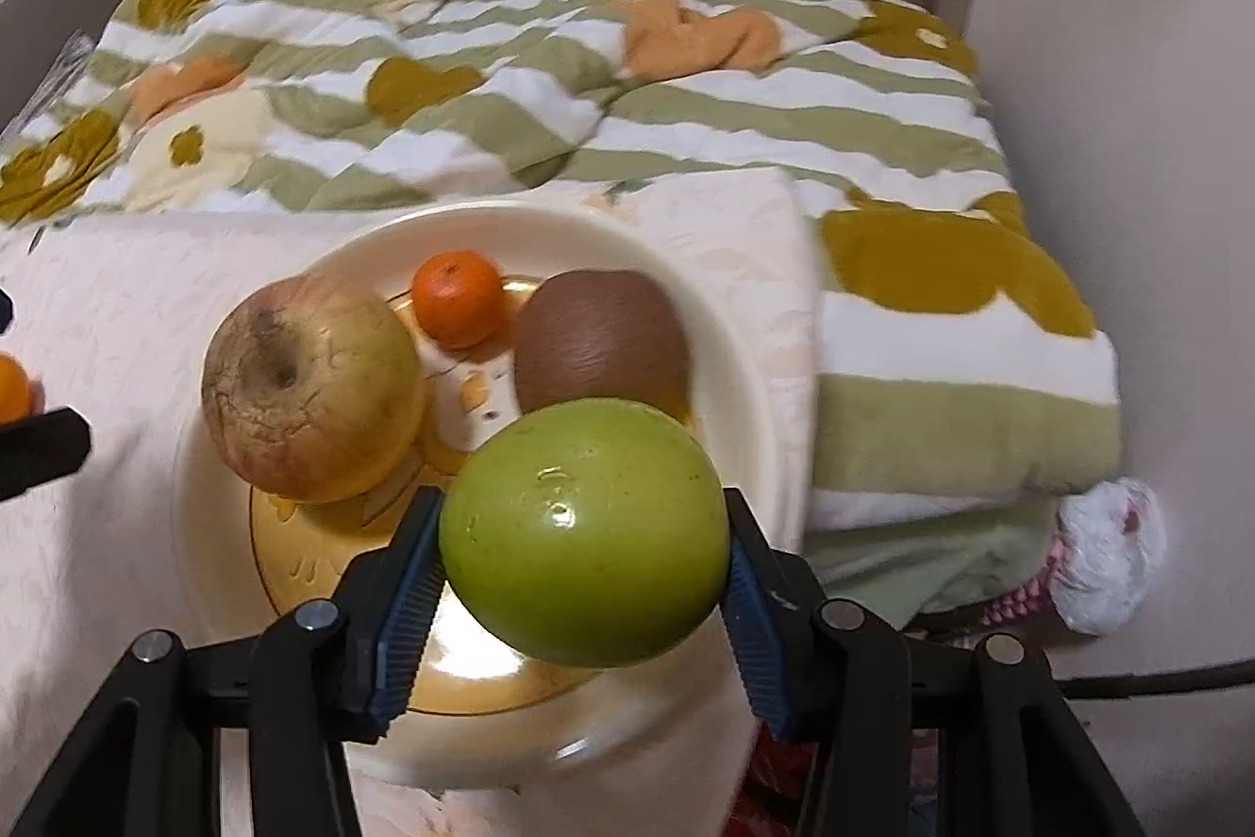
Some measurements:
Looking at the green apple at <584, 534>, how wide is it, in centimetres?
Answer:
5.2 cm
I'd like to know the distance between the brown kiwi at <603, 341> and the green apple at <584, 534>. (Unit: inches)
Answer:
3.3 in
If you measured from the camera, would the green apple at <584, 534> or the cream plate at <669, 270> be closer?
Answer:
the green apple
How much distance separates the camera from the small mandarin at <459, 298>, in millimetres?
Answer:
198 mm
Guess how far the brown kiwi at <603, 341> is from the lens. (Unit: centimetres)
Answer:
16.7 cm
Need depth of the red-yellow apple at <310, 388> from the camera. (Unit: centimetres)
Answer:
14.6 cm
